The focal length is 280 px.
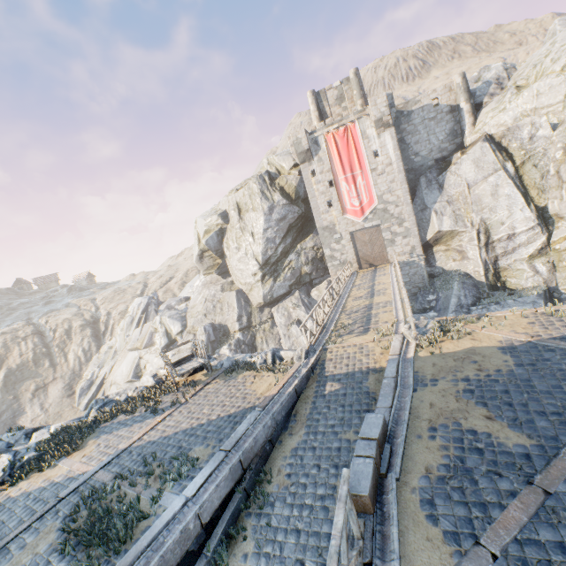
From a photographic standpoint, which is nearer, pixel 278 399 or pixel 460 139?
pixel 278 399

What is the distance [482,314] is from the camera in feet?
35.9

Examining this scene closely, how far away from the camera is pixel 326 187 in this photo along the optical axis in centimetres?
2808

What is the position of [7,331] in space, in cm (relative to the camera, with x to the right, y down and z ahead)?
(-4736, 829, 4866)

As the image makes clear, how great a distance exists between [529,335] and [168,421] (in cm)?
1219

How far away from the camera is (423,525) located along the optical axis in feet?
14.6

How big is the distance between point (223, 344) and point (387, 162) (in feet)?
82.3

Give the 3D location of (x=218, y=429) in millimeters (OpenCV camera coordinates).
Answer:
(-1961, 4477, 8656)

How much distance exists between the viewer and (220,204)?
38.5 m

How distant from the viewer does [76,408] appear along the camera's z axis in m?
35.0

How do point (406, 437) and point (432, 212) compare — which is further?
point (432, 212)

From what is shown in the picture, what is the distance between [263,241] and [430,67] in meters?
80.6

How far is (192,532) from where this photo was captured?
572 cm

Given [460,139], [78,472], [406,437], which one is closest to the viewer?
[406,437]

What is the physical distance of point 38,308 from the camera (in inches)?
2564

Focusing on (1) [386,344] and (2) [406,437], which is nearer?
(2) [406,437]

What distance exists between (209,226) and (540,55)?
35211 millimetres

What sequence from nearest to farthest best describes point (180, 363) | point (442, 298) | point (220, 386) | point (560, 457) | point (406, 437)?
1. point (560, 457)
2. point (406, 437)
3. point (220, 386)
4. point (180, 363)
5. point (442, 298)

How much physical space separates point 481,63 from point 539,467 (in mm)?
78818

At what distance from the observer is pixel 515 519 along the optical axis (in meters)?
4.15

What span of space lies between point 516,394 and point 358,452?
13.5 ft

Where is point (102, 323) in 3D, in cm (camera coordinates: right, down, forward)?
(-3231, 719, 5056)

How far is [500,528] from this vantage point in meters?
4.10
